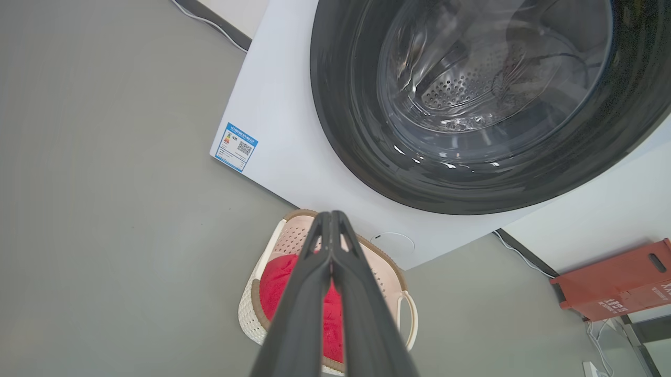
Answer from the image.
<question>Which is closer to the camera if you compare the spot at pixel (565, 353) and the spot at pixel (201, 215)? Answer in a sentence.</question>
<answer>Pretty sure it's the spot at pixel (201, 215).</answer>
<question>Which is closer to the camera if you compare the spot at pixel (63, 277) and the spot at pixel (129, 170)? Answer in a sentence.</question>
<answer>Pretty sure it's the spot at pixel (63, 277).</answer>
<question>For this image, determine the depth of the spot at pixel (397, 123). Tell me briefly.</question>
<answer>Looks like 437 millimeters.</answer>
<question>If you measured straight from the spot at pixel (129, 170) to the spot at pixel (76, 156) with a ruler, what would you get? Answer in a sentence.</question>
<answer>My estimate is 86 millimeters.</answer>
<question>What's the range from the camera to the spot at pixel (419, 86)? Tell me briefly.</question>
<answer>Looks like 421 millimeters.</answer>
